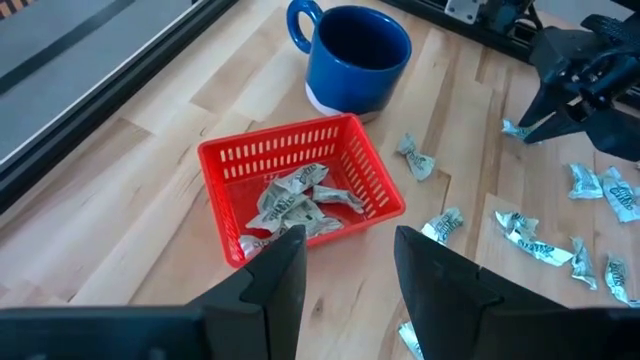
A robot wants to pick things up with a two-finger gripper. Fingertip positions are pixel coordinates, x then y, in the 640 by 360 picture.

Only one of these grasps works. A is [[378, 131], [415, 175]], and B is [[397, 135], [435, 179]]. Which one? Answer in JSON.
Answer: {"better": "B", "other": "slips"}

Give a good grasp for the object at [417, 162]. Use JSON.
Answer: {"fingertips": [[393, 140], [437, 173]]}

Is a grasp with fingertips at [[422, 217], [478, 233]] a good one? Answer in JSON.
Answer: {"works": false, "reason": "slips"}

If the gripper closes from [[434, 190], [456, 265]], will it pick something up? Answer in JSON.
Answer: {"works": false, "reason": "slips"}

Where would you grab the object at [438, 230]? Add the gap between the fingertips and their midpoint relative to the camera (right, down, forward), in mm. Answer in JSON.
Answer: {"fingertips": [[430, 208], [458, 241]], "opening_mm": 43, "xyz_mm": [126, 43, 337]}

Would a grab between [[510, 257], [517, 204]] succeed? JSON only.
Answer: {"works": true}

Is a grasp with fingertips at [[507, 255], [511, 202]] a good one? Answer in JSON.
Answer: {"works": true}

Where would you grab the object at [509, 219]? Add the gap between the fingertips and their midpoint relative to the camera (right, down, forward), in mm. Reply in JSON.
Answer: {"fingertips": [[522, 258], [530, 212]], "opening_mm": 60, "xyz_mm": [220, 55, 346]}

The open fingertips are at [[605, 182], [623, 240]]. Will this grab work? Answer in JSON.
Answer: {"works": false, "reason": "misses"}

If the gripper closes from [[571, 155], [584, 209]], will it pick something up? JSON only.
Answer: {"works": true}

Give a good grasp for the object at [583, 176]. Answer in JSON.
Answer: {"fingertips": [[576, 158], [586, 209]]}

